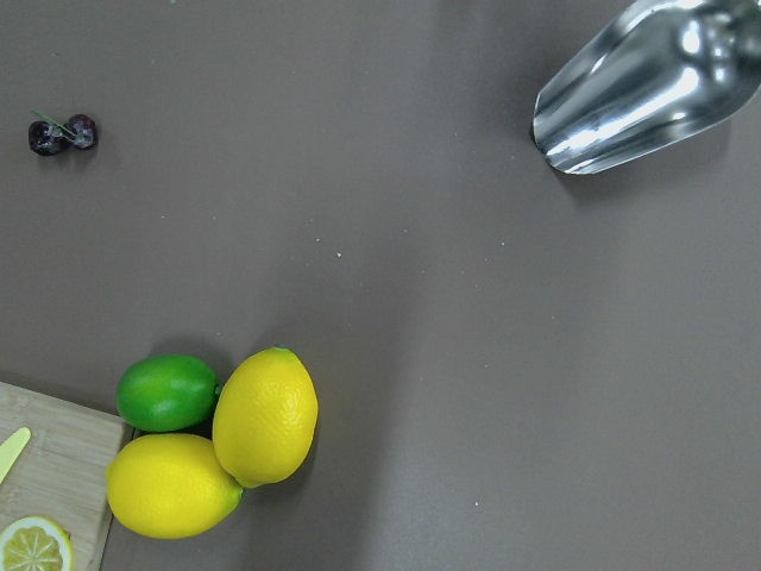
Width across the lime at (168,393), please. 6.6 cm
How far does the camera sit from the metal scoop? 36.3 cm
